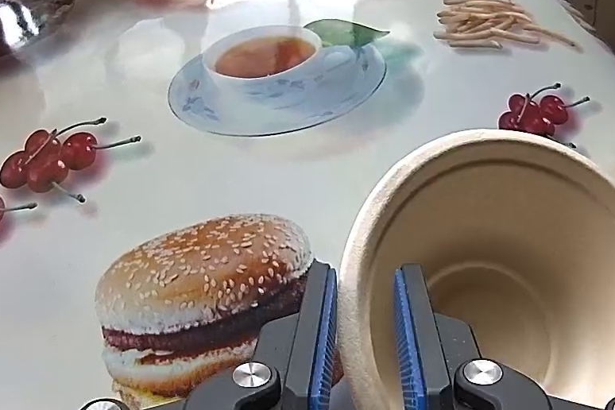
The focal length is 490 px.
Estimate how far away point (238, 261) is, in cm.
18.6
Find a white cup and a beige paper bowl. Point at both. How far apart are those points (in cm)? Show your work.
White cup: pixel (290, 86), depth ≈ 23.4 cm
Beige paper bowl: pixel (528, 244), depth ≈ 17.7 cm
Gap across the image ≈ 11.9 cm
Depth gap = 23.4 - 17.7 = 5.7 cm
Straight-line distance = sqrt(gap across the image^2 + depth gap^2) = sqrt(11.9^2 + 5.7^2) = 13.2 cm
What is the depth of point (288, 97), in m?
0.230
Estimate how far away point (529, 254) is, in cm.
17.8
